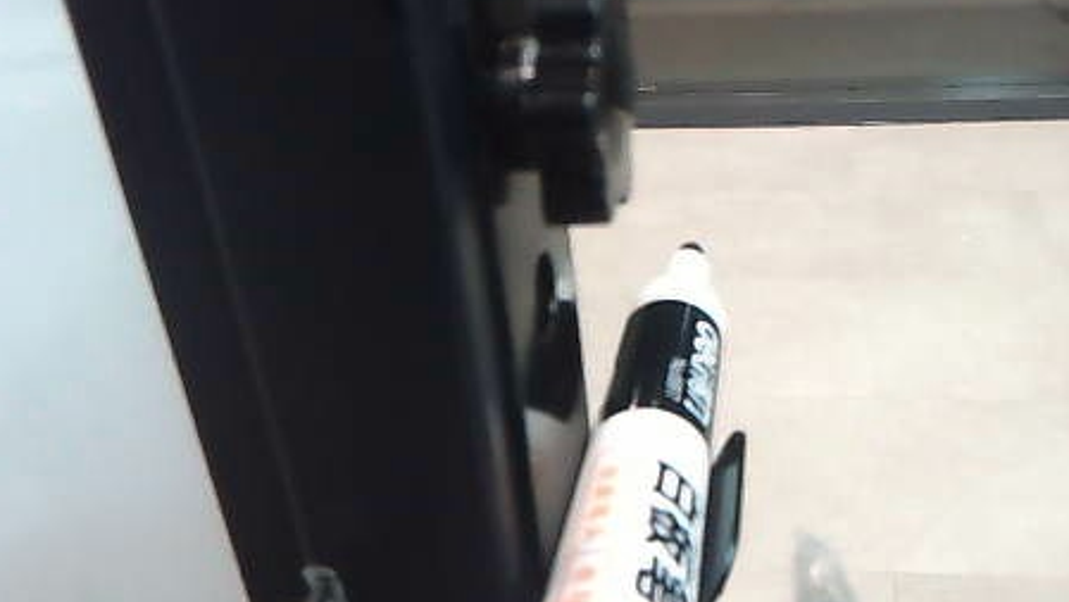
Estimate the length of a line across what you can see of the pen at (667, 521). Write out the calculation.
True size: about 1.9 cm
Endpoints: (575, 495), (737, 542)
Size in the image = sqrt((737 - 575)^2 + (542 - 495)^2) = 169 px
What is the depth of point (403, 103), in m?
0.080
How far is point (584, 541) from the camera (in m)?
0.108
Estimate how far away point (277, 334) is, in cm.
9.2
